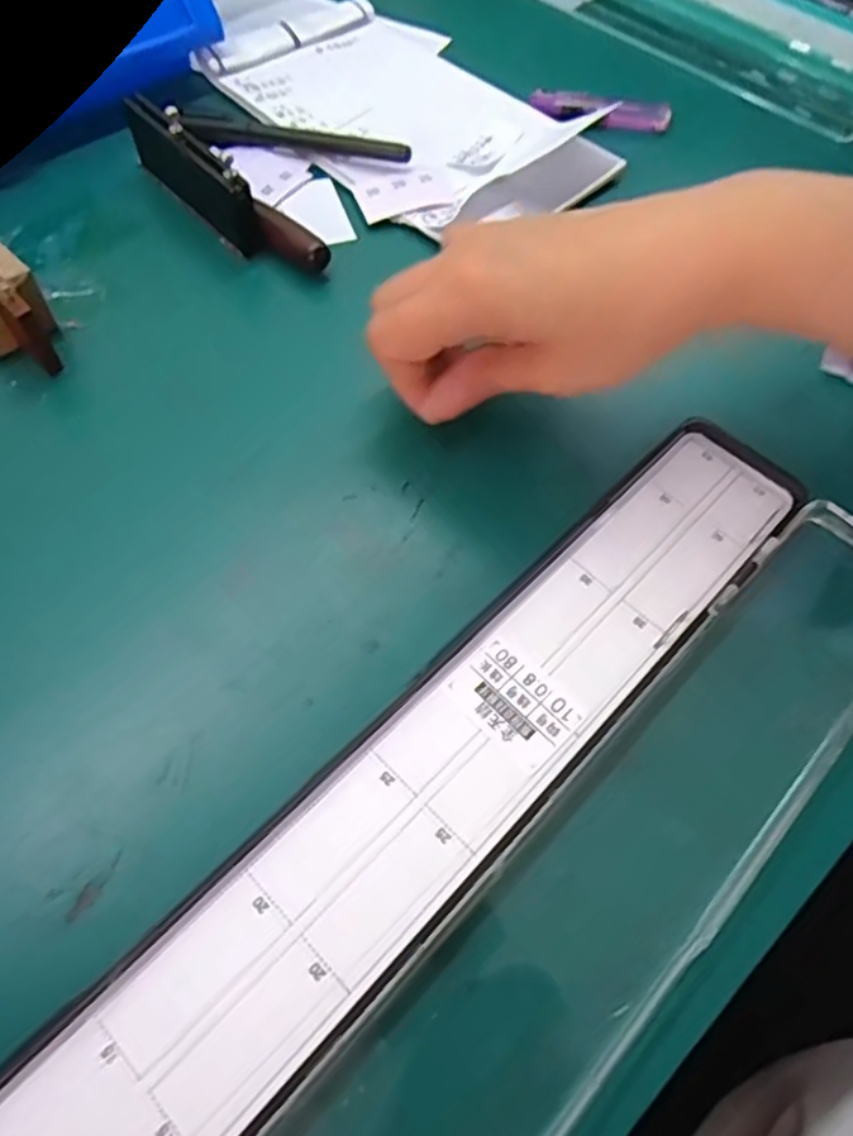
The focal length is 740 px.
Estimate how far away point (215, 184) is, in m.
0.33
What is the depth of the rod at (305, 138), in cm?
37.7
